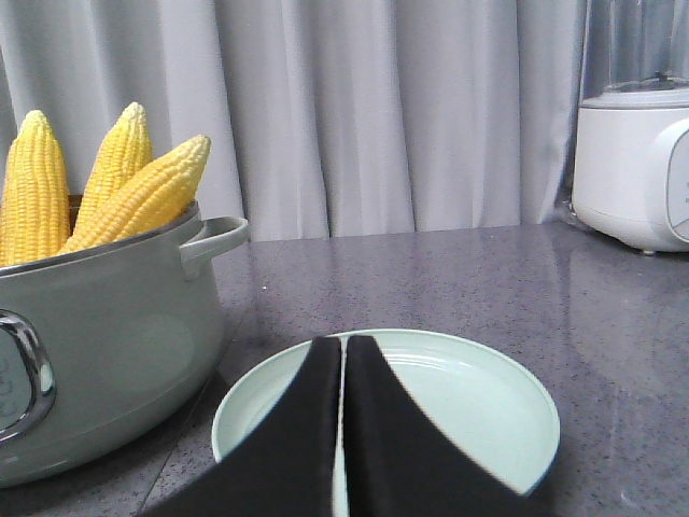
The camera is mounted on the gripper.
Question: Compare the depth of the pale green plate at pixel [474, 399] and the spot at pixel [459, 182]; which is closer to the camera?
Answer: The pale green plate at pixel [474, 399]

Question: Compare the depth of the spot at pixel [132, 154] and the spot at pixel [275, 411]; which is closer to the camera?
Answer: The spot at pixel [275, 411]

Question: Compare the depth of the spot at pixel [31, 191] and the spot at pixel [257, 316]; which is closer to the camera?
Answer: The spot at pixel [31, 191]

Question: What's the distance from my viewpoint to the spot at pixel [564, 436]?
Answer: 32.3 cm

Question: How far does the camera sit from the spot at pixel [151, 192]?
Answer: 35.5 cm

